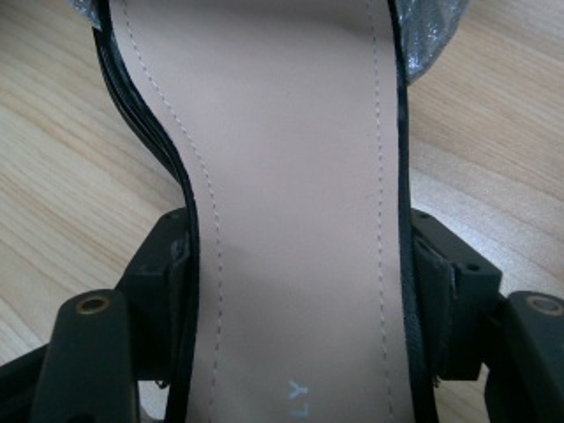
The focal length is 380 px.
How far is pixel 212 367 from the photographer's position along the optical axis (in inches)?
2.76

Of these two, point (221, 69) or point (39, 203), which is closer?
point (221, 69)

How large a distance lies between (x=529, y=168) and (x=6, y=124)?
220 millimetres

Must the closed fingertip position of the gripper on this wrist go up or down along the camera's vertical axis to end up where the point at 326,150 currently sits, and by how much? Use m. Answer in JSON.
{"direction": "up", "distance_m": 0.019}

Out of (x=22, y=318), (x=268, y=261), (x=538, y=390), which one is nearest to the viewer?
(x=538, y=390)

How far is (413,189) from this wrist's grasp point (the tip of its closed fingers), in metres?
0.058

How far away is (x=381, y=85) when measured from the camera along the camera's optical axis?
0.086 meters

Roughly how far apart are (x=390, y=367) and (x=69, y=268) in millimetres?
132

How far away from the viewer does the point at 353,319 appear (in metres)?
0.073

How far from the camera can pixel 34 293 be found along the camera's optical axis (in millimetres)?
150

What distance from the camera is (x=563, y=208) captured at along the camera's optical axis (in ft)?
0.453

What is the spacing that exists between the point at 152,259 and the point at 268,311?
0.079 ft

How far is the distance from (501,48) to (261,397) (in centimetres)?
15.7

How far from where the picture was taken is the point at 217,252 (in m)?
0.077

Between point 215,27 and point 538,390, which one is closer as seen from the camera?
point 538,390

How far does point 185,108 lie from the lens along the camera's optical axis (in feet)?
0.275

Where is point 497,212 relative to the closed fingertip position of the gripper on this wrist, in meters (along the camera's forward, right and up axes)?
(0.027, 0.074, 0.006)

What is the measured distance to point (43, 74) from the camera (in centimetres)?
17.4

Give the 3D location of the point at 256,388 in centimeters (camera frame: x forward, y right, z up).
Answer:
(6.8, -0.5, -3.1)

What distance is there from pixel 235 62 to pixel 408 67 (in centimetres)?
3.9

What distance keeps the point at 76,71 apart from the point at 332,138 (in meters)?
0.148

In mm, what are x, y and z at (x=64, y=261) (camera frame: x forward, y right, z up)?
(151, -89, -21)

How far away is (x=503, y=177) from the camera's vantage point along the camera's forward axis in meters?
0.142

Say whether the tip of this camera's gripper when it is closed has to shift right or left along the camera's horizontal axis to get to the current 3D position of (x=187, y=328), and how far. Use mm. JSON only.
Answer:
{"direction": "left", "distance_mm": 21}

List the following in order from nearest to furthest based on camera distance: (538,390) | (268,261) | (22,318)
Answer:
(538,390) < (268,261) < (22,318)

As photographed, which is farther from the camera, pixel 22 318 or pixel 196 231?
pixel 22 318

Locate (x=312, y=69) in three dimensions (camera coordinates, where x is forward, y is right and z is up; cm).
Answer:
(8.7, 0.7, 3.2)
